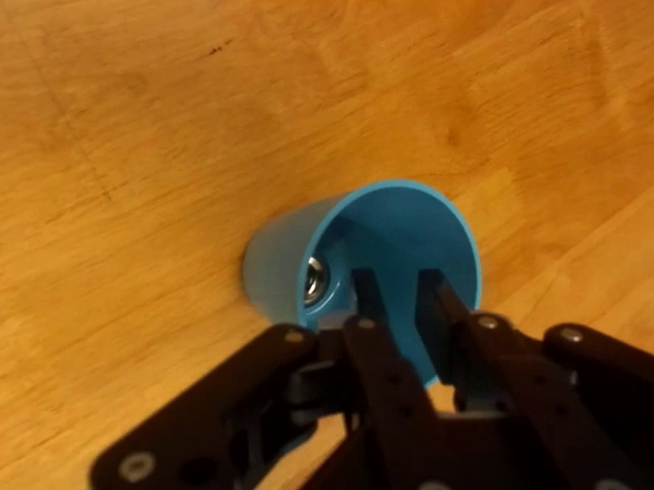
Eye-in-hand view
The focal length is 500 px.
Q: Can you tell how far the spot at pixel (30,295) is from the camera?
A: Somewhere near 0.185 metres.
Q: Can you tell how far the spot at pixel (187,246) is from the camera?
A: Somewhere near 0.212 metres.
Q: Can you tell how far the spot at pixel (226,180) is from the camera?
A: Somewhere near 0.218 metres.
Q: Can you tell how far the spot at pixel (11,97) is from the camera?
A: Somewhere near 0.179 metres.
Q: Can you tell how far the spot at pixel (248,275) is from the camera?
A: Somewhere near 0.213 metres.
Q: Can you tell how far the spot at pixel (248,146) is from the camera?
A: Somewhere near 0.222 metres.
